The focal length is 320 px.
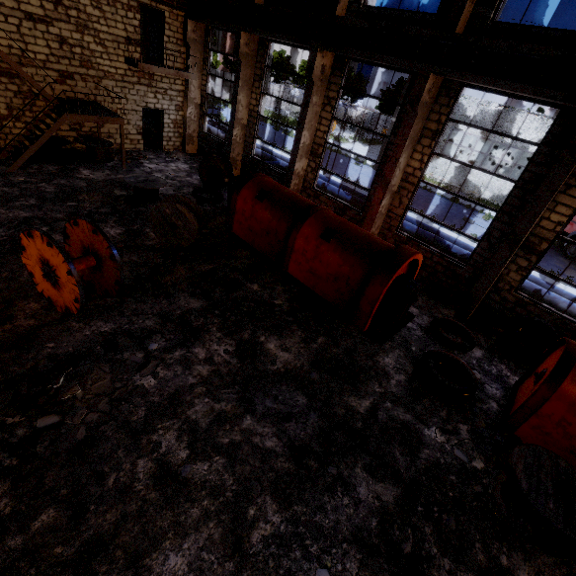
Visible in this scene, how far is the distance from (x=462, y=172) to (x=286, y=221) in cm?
2839

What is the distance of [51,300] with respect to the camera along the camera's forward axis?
283 inches

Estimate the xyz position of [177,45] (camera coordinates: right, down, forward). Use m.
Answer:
(-5.74, -12.61, 16.29)

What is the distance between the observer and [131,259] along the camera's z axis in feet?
30.7

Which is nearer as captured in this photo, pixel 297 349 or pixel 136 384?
pixel 136 384

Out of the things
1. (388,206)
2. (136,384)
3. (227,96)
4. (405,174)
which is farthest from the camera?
(227,96)

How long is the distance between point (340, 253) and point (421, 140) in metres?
5.49

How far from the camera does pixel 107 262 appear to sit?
7.13 metres

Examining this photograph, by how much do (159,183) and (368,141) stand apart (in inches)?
1617

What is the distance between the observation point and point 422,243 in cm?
1181

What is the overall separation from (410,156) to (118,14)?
14449 mm

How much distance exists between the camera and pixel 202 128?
18877mm

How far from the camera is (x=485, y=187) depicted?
29.6m

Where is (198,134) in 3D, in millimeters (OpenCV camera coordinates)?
(-5497, -9411, 19295)

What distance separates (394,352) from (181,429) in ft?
18.6

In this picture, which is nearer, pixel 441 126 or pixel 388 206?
pixel 441 126

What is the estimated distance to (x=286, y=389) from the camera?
6.98m

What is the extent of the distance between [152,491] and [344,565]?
296cm

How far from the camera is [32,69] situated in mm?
13164

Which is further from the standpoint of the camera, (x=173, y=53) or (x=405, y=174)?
(x=173, y=53)

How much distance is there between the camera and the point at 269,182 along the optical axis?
11.2m

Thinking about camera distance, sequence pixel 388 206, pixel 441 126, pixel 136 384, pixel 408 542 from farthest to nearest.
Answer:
pixel 388 206 > pixel 441 126 > pixel 136 384 > pixel 408 542

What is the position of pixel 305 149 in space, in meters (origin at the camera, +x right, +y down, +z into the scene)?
(0.79, -6.11, 13.79)
